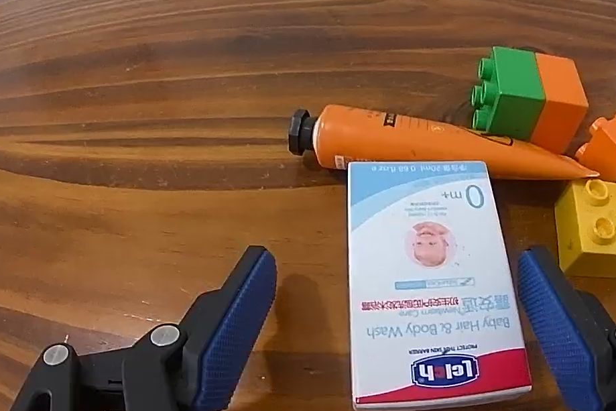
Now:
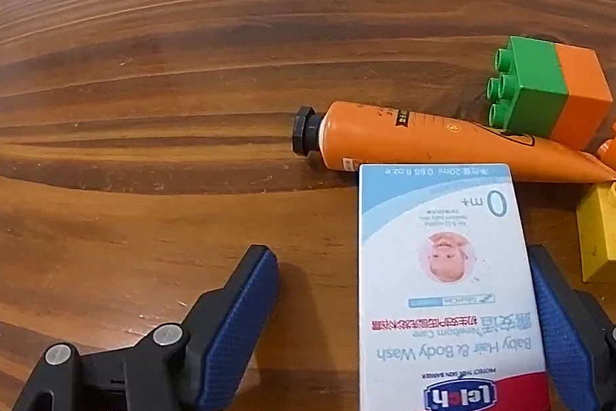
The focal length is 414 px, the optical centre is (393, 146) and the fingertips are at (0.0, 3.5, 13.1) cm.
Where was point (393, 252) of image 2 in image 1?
[379, 240]
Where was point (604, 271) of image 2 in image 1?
[579, 263]
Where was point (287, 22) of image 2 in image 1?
[286, 34]
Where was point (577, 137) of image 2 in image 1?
[556, 141]
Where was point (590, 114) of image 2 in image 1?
[568, 118]
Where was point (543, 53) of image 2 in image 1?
[523, 62]
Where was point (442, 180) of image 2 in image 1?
[424, 176]
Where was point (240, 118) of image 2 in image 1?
[240, 121]
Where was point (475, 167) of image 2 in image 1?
[455, 164]
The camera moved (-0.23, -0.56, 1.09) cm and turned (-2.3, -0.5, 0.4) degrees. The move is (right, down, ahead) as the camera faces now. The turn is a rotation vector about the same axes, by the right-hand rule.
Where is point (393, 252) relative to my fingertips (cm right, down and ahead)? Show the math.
Match in image 1: (379, 240)
Lens distortion: small
With the camera's turn undone = (379, 240) rotated by (2.3, 0.5, -0.4) degrees = (383, 223)
Parallax in y = 223 - 252 = -29 px
Pixels from centre = 223 - 146 = 77 px
Depth = (focal length × move down - pixels from centre × move ahead) / parallax = (414 × (-0.56) - 77 × 1.09) / (-29) = (-231.84 - 83.93) / (-29) = -315.77 / (-29) = 10.9 cm
Right of the camera = (x - centre x) × depth / focal length = (393 - 393) × 10.9 / 414 = 0.0 cm
Down from the camera = (y - centre y) × depth / focal length = (252 - 146) × 10.9 / 414 = 2.8 cm
From the fingertips = (right, down, depth) - fingertips = (0.0, 2.8, 10.9) - (0.0, 3.5, 13.1) = (0.0, -0.7, -2.2) cm
If I closed now, would that point be between the fingertips? maybe
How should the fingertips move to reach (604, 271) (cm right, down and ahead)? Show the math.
Match in image 1: (579, 263)
Lens distortion: too large to triangulate
Estimated depth ≈ 11.5 cm
Right of the camera ≈ 6.7 cm
Down from the camera ≈ 4.0 cm
From the fingertips = (right, down, depth) - fingertips = (6.7, 4.0, 11.5) - (0.0, 3.5, 13.1) = (6.7, 0.5, -1.6) cm
If I closed now, would that point be between the fingertips? no
